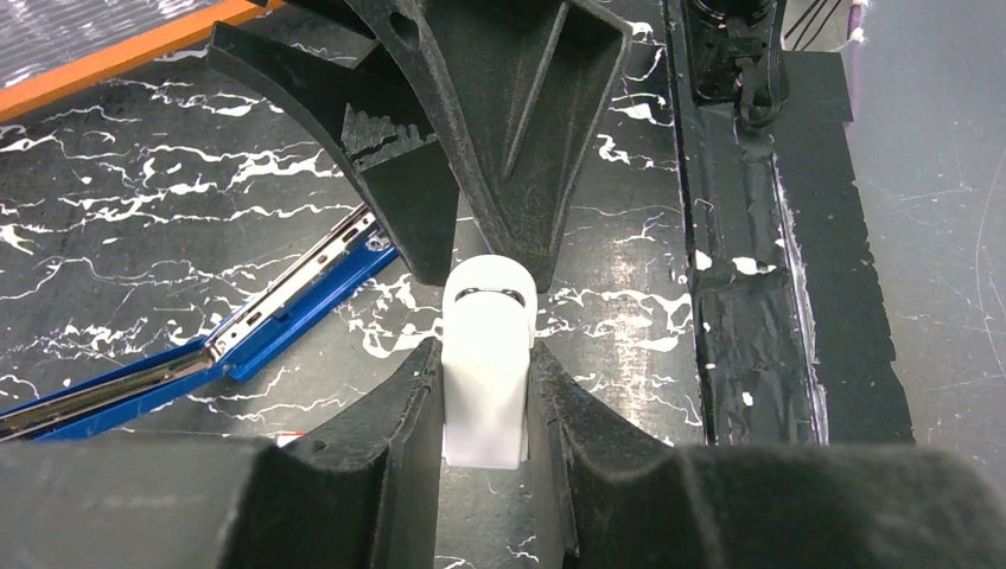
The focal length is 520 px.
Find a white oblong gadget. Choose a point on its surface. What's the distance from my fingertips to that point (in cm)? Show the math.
Where the fingertips would meet: pixel (485, 350), depth ≈ 14.9 cm
White oblong gadget: pixel (490, 295), depth ≈ 13.0 cm
Forward = object depth - fingertip depth = 13.0 - 14.9 = -1.9 cm
Right of the fingertips ≈ 0.2 cm
Down from the fingertips ≈ -1.6 cm
Straight-line distance = √(forward² + right² + down²) = √((-1.9)² + 0.2² + (-1.6)²) = 2.5 cm
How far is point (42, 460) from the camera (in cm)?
3.3
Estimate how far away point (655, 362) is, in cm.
32.6
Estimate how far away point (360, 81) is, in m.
0.20
